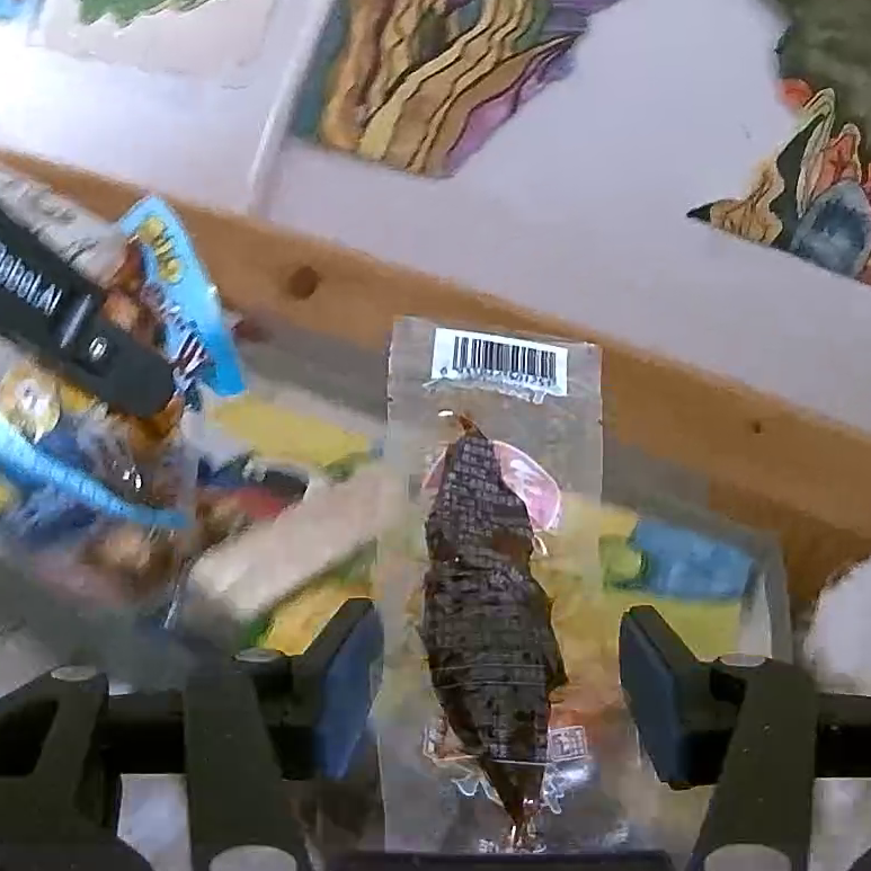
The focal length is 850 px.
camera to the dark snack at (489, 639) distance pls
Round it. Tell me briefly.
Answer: About 0.14 m from the camera.
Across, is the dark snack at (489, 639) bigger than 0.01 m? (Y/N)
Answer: Y
